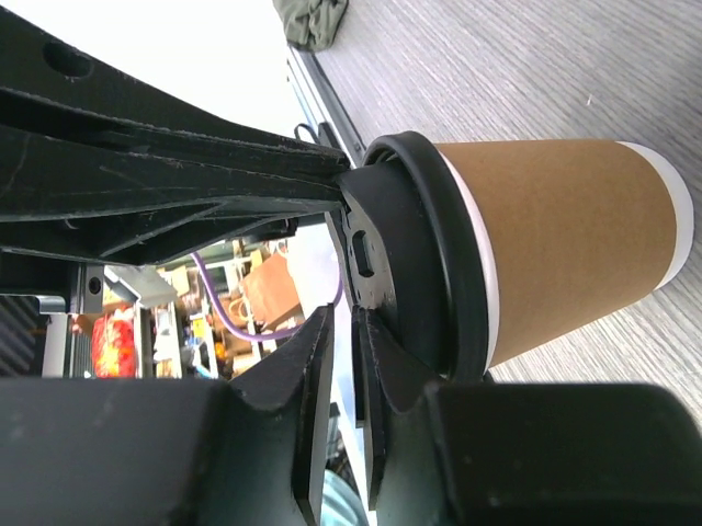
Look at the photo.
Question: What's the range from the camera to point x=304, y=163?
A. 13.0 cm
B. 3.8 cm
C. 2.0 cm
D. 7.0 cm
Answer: A. 13.0 cm

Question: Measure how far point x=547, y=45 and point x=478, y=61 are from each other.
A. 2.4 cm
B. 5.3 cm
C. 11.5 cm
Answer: B. 5.3 cm

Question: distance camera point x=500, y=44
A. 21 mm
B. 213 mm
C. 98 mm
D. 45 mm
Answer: B. 213 mm

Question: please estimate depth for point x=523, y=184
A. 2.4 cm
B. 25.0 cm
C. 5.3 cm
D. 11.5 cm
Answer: D. 11.5 cm

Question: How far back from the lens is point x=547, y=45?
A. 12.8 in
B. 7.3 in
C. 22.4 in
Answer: B. 7.3 in

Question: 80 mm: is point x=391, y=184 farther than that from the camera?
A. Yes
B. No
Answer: A. Yes

